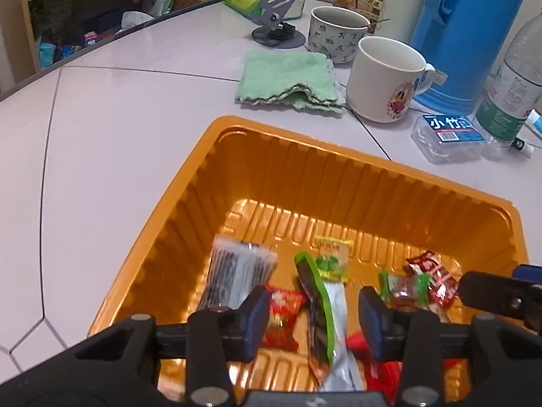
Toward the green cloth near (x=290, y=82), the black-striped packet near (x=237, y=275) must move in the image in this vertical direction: up.
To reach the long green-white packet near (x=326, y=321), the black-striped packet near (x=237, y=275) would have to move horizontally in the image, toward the right.
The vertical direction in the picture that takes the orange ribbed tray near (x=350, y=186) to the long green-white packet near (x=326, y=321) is down.
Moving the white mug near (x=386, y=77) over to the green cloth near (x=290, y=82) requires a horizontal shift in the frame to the left.
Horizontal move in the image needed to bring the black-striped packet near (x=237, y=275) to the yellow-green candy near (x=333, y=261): right.
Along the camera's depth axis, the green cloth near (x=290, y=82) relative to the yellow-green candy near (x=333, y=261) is farther.
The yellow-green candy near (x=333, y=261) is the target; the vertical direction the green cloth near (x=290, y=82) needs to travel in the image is down.
